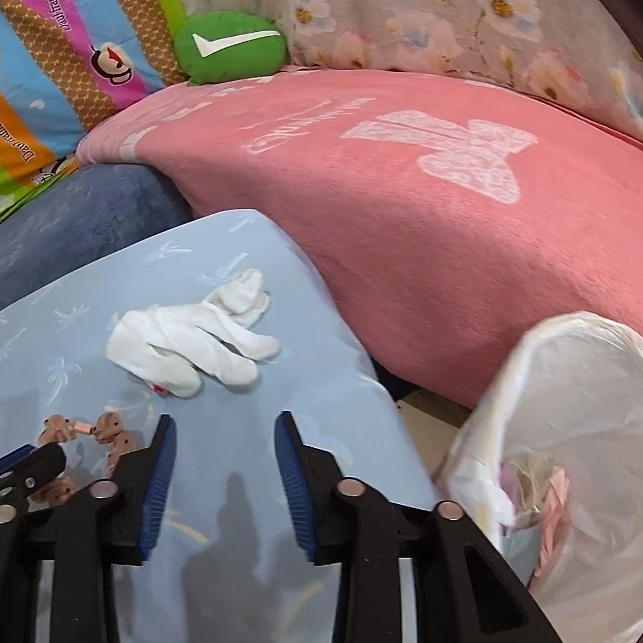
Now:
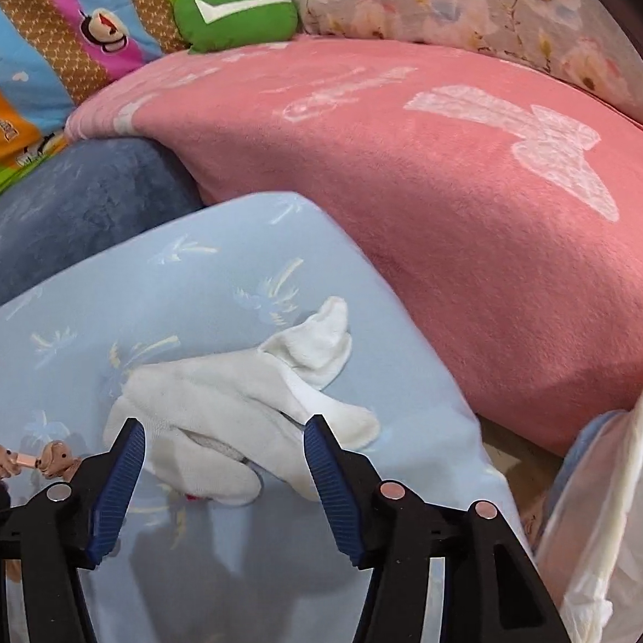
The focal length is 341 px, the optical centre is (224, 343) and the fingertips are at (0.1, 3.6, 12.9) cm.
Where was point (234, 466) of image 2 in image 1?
[185, 369]
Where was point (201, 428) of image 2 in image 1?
[164, 344]
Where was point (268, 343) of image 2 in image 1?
[210, 297]
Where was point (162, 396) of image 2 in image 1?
[142, 325]
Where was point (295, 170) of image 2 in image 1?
[258, 193]
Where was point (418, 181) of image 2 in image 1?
[341, 193]
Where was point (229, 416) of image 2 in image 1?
[182, 337]
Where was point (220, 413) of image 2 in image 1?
[176, 336]
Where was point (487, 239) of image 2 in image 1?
[395, 232]
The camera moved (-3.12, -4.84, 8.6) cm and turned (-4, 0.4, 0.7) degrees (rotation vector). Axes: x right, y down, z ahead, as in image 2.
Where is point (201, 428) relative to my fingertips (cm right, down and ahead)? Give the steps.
Match in image 1: (164, 344)
Lens distortion: small
Corrected for the turn = (164, 344) rotated by (4, -0.4, -0.7) degrees = (161, 321)
Disparity in y = 321 - 428 = -107 px
Pixels from centre = 321 - 343 = -22 px
Depth = (focal length * move down - pixels from centre * move ahead) / disparity = (341 * (-4.84) - (-22) * 8.6) / (-107) = (-1650.44 - (-189.2)) / (-107) = -1461.24 / (-107) = 13.7 cm
Right of the camera = (x - centre x) * depth / focal length = (201 - 224) * 13.7 / 341 = -0.9 cm
Down from the camera = (y - centre y) * depth / focal length = (428 - 343) * 13.7 / 341 = 3.4 cm
From the fingertips = (right, down, depth) - fingertips = (-0.9, 3.4, 13.7) - (0.1, 3.6, 12.9) = (-1.0, -0.2, 0.8) cm
Is that point where the fingertips would close? maybe
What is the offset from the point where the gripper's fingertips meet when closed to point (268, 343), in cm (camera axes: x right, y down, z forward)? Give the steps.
Match in image 1: (210, 297)
Lens distortion: small
Corrected for the turn = (210, 297) rotated by (4, -0.4, -0.7) degrees = (207, 273)
Disparity in y = 273 - 343 = -70 px
Pixels from centre = 273 - 343 = -70 px
Depth = (focal length * move down - pixels from centre * move ahead) / disparity = (341 * (-4.84) - (-70) * 8.6) / (-70) = (-1650.44 - (-602)) / (-70) = -1048.44 / (-70) = 15.0 cm
Right of the camera = (x - centre x) * depth / focal length = (268 - 224) * 15.0 / 341 = 1.9 cm
Down from the camera = (y - centre y) * depth / focal length = (343 - 343) * 15.0 / 341 = 0.0 cm
From the fingertips = (right, down, depth) - fingertips = (1.9, 0.0, 15.0) - (0.1, 3.6, 12.9) = (1.8, -3.6, 2.1) cm
Is that point where the fingertips would close? no
